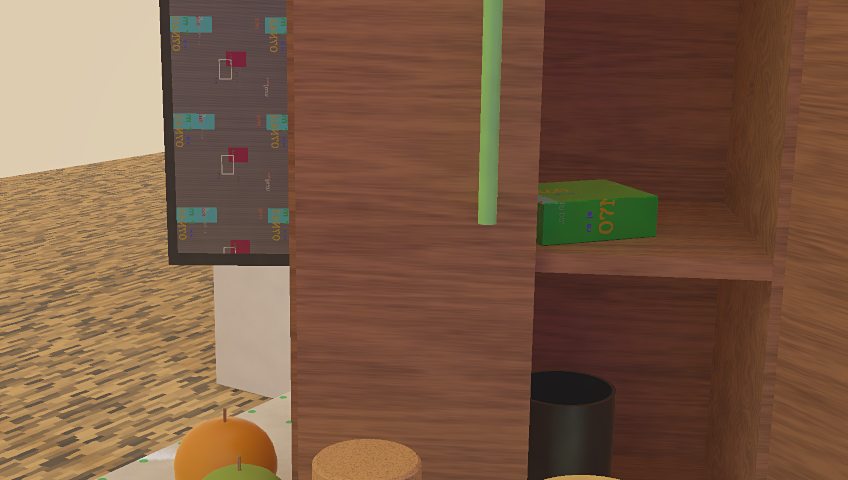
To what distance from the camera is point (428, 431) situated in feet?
2.403

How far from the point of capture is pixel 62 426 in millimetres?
2717

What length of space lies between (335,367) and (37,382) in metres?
2.486

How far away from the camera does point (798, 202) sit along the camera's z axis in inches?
27.04

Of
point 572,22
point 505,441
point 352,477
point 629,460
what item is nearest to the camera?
point 352,477

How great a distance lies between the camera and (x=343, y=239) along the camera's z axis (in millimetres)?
710

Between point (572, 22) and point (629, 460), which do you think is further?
point (629, 460)

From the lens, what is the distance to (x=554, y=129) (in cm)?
88.6

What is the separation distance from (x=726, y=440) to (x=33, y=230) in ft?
14.232

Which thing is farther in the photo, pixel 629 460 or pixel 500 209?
pixel 629 460

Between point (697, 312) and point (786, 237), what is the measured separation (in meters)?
0.218

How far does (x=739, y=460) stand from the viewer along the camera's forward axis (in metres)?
0.788

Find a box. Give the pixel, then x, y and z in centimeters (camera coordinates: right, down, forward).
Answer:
[593, 212], at (10.9, -1.8, 74.0)

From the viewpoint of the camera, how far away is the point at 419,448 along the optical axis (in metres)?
0.736

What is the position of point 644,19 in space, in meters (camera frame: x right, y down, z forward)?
(0.166, -0.166, 0.862)

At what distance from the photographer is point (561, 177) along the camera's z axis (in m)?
0.894

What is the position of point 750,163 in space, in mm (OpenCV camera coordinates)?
(224, -52, 786)

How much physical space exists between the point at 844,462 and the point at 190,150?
2.027ft
